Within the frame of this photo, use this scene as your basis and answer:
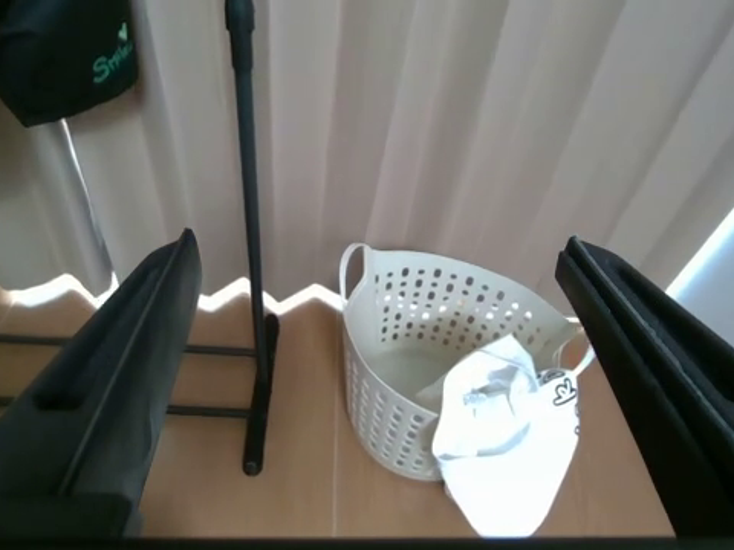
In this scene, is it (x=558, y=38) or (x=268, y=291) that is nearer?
(x=558, y=38)

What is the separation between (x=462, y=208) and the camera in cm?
114.0

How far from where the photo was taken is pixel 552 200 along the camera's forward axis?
1.144 metres

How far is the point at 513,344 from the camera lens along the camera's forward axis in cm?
86.1

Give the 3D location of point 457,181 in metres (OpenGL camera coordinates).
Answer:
(0.196, 0.201, -1.082)

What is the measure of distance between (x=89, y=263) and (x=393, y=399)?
2.695ft

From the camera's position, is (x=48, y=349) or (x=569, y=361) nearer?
(x=569, y=361)

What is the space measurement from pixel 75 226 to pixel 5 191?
0.168 meters

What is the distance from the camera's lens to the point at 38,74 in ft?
2.266

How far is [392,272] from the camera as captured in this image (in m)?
1.073

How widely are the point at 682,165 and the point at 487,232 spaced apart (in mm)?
421

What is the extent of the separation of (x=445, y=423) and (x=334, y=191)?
60.0cm

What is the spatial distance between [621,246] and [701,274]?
192 mm

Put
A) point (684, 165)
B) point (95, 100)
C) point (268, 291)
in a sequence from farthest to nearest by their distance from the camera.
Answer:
point (268, 291) → point (684, 165) → point (95, 100)

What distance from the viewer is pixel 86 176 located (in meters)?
0.986

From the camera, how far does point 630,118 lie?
99.0 centimetres

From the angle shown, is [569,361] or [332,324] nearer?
[569,361]

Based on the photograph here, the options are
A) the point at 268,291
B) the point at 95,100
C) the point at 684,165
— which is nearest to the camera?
the point at 95,100

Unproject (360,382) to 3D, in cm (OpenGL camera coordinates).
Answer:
(-1.2, -19.6, -90.6)

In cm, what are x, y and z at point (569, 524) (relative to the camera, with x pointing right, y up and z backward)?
(41.5, -51.2, -103.1)

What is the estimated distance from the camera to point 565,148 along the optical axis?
3.423ft

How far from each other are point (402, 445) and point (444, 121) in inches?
24.93

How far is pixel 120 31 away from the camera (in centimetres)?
78.7
